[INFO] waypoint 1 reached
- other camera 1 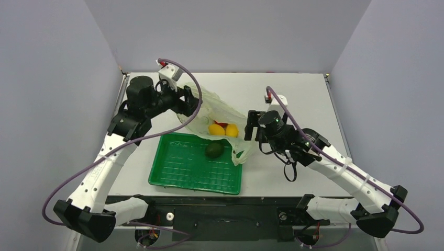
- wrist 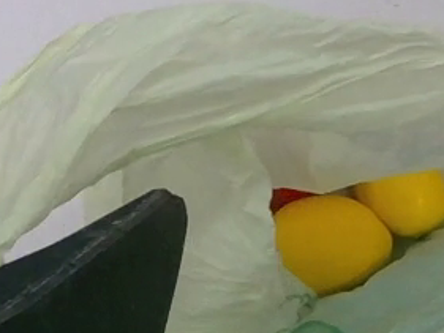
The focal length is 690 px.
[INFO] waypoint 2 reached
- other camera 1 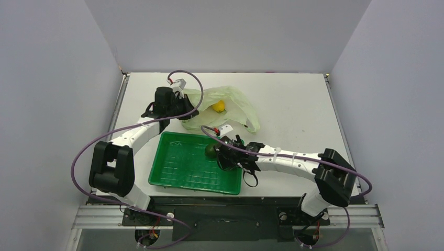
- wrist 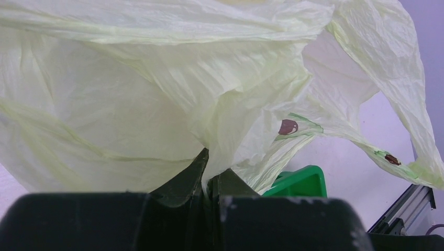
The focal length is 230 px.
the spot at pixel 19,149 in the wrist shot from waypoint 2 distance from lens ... 7.8 inches
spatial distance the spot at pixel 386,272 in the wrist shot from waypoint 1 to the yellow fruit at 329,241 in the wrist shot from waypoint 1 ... 1.6 inches
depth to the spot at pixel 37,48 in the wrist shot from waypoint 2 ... 8.2 inches
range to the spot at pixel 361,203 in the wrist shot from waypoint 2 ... 19.0 inches
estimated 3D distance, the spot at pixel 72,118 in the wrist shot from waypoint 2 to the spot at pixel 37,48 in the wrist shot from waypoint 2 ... 2.8 inches
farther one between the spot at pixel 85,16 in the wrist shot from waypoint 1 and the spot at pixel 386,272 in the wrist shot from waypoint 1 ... the spot at pixel 85,16 in the wrist shot from waypoint 1
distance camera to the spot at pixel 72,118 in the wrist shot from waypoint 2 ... 8.6 inches
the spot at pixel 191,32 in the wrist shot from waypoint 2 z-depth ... 7.1 inches
